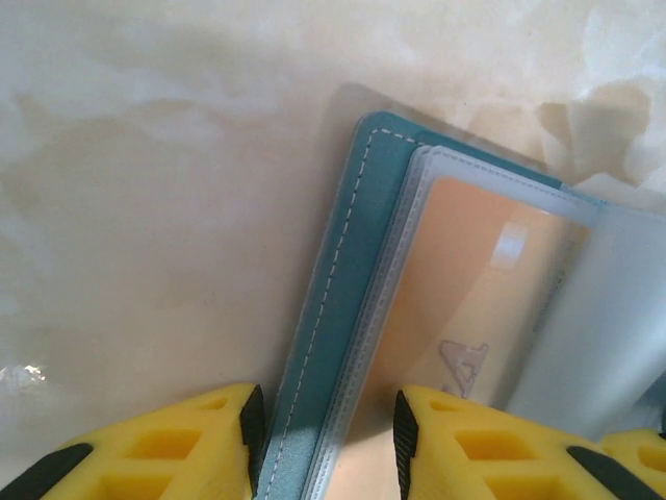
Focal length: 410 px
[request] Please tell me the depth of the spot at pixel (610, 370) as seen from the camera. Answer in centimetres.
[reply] 11.7 centimetres.
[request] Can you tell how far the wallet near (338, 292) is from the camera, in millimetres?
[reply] 85 millimetres.
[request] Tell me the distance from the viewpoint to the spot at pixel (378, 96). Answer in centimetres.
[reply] 8.3 centimetres.
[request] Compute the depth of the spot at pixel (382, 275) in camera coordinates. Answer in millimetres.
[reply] 87 millimetres.
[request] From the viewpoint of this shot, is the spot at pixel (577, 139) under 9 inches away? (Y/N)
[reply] Y.
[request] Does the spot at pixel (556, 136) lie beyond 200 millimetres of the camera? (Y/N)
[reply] N.
